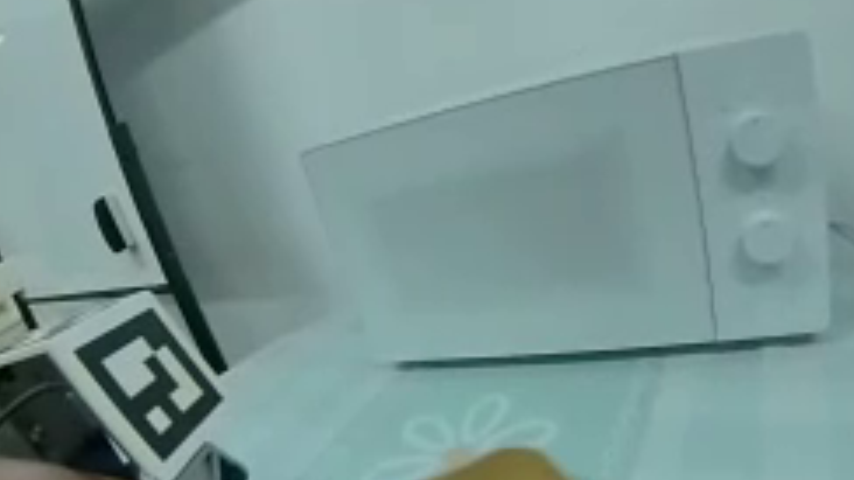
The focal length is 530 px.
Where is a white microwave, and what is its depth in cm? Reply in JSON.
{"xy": [649, 201], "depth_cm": 40.6}
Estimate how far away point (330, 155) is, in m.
0.481
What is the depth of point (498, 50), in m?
0.782
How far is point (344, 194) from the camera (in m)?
0.496
